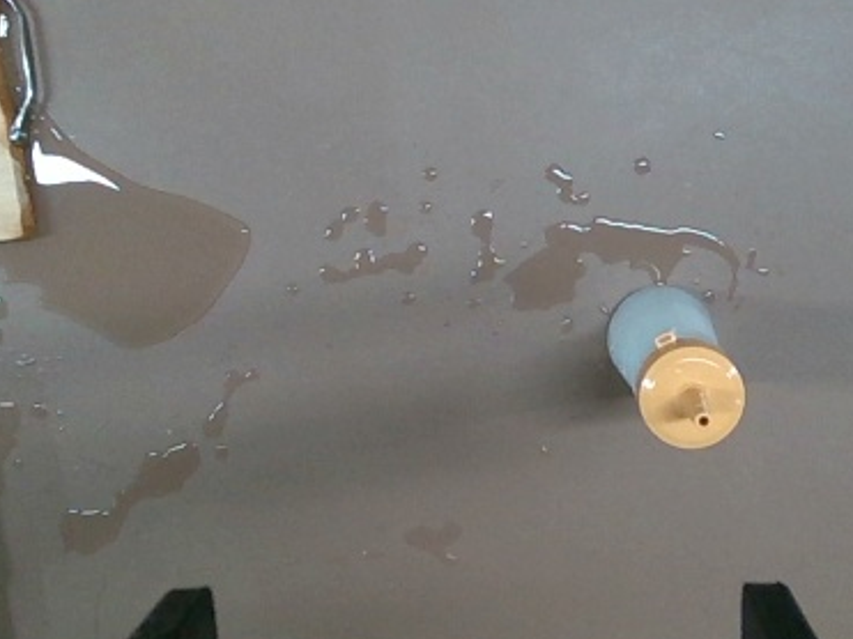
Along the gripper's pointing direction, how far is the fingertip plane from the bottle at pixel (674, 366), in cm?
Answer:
27.8 centimeters
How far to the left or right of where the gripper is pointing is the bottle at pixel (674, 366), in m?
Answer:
Right by 0.080 meters
